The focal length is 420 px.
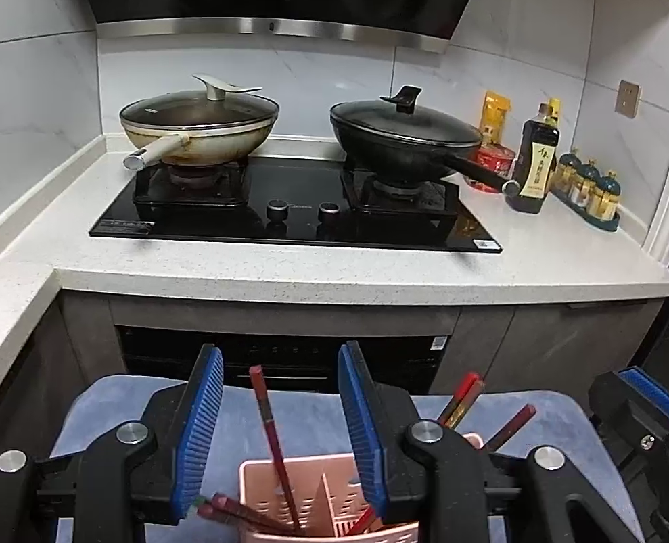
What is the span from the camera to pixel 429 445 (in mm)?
81

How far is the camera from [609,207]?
926mm

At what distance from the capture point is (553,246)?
817 mm

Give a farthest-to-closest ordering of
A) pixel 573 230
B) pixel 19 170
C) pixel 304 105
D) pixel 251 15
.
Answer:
pixel 304 105 > pixel 573 230 > pixel 251 15 > pixel 19 170

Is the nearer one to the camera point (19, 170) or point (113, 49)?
point (19, 170)

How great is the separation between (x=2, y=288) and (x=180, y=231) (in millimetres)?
319

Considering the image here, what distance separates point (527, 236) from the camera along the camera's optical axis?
2.765ft

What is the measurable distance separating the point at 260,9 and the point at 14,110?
1.902ft

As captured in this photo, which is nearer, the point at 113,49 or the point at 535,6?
the point at 113,49

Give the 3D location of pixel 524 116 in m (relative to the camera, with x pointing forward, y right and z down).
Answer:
(1.117, 0.595, -0.456)

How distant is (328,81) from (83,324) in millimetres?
820

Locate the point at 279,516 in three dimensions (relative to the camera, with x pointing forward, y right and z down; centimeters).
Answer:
(30.5, -3.9, 20.8)

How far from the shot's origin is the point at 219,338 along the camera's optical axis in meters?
0.67

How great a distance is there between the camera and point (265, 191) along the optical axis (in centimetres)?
85.4

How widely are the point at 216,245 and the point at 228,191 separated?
18.8cm

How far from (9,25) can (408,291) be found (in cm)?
82.8

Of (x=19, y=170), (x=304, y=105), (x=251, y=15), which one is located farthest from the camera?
(x=304, y=105)

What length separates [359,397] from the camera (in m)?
0.10

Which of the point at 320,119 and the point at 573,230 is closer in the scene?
the point at 573,230

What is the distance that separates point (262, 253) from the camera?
2.162 ft

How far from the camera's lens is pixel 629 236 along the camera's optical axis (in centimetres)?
93.8

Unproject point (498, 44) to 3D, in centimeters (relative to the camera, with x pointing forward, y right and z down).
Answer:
(98.9, 48.9, -62.6)

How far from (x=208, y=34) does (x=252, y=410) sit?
2.927 feet
